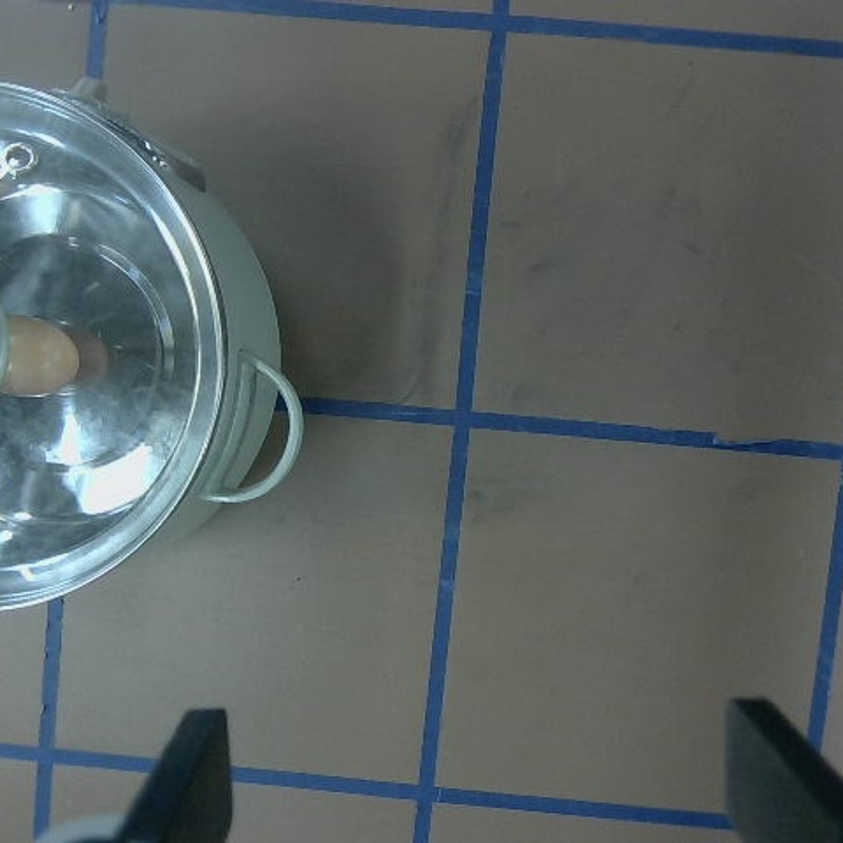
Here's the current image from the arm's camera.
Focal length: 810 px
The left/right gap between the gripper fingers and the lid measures 8.2 in to the left.
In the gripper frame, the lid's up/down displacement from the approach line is 3.3 in up.
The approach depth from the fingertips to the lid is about 10.7 in.
